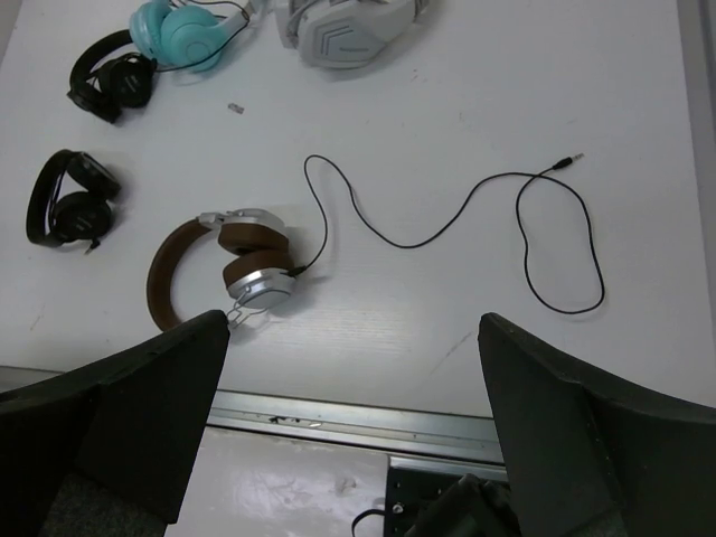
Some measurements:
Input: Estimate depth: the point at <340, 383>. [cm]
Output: 47.9 cm
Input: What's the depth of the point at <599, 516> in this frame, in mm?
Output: 73 mm
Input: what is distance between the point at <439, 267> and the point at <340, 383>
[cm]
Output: 16.5 cm
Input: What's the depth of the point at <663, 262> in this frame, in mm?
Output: 419 mm
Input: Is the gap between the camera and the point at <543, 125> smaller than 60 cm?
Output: yep
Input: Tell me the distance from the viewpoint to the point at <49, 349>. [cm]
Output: 60.7 cm
